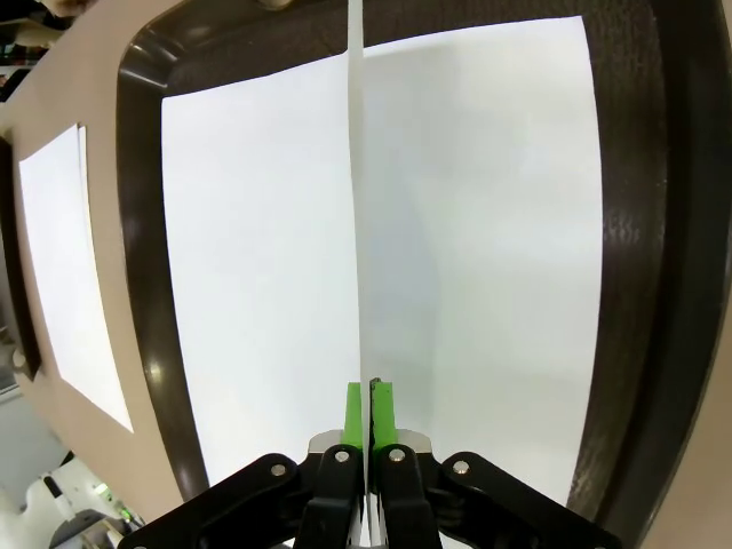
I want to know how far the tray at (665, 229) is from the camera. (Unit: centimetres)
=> 11.0 cm
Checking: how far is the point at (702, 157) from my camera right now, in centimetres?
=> 9.4 cm
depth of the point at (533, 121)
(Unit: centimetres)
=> 12.4 cm
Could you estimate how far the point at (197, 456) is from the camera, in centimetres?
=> 26.8 cm
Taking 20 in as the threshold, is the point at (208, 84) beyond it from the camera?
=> no
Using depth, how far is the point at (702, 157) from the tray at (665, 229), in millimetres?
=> 28 mm
